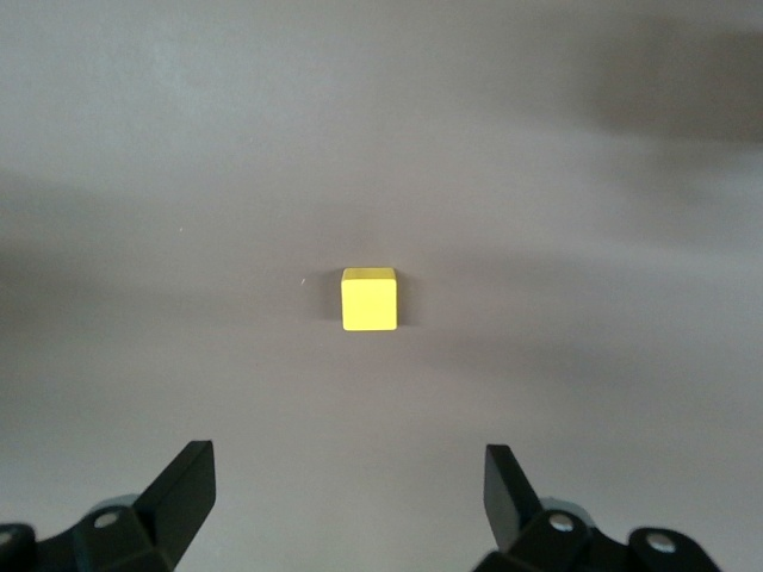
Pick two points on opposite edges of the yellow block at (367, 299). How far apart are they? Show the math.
True size ≈ 4.9 cm
Opposite edges: (342, 299), (396, 299)
Size in pixels = 396 − 342 = 54 px
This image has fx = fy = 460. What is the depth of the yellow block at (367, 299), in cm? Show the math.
Distance = focal length × true size ÷ size in pixels = 460 × 4.9 ÷ 54 = 41.7 cm
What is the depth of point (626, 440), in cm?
51.9
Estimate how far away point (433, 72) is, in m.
0.41
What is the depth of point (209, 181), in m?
0.44
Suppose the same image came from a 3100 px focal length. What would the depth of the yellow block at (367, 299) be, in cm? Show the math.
Distance = focal length × true size ÷ size in pixels = 3100 × 4.9 ÷ 54 = 281.3 cm
